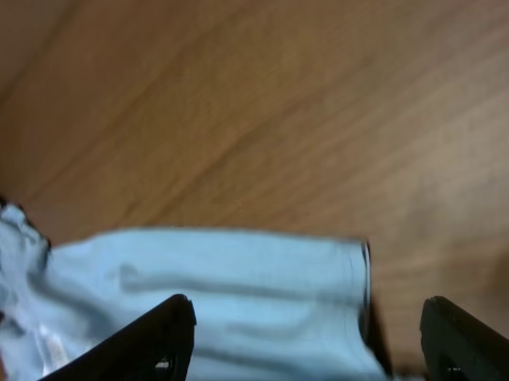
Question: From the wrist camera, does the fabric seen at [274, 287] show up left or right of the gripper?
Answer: Left, as far as I can tell.

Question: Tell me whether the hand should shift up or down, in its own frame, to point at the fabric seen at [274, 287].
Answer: Move down.

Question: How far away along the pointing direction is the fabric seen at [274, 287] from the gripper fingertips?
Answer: Looks like 12.7 centimeters.

